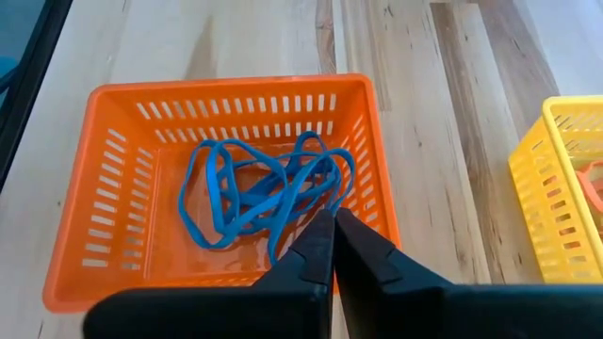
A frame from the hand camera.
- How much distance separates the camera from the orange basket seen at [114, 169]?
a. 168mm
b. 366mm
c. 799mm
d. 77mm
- a
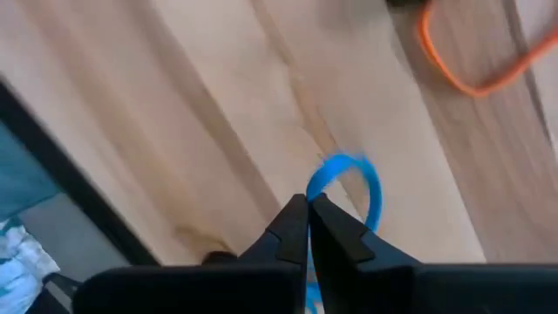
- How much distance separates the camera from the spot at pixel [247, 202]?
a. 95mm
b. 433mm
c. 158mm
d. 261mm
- c
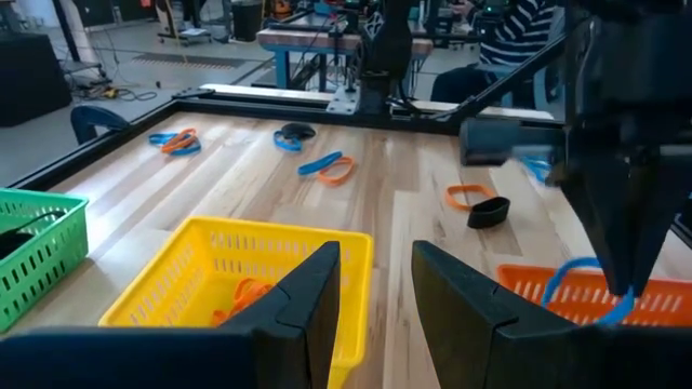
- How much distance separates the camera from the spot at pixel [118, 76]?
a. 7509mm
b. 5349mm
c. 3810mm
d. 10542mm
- c
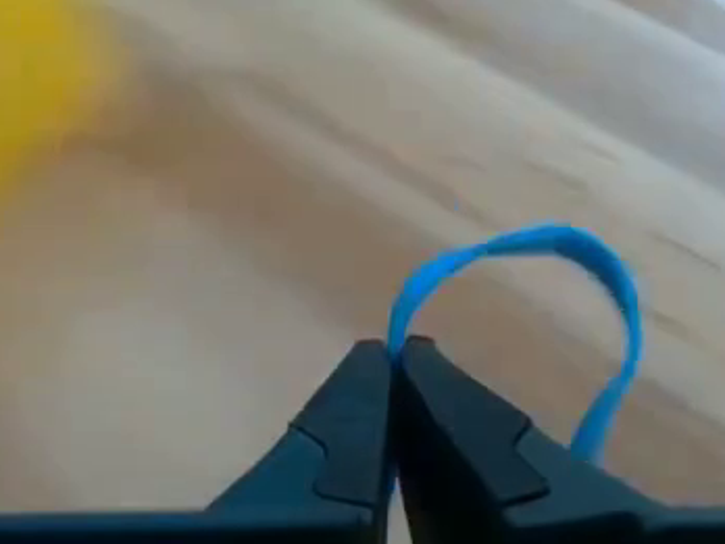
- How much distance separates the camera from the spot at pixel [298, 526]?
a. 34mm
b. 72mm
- a
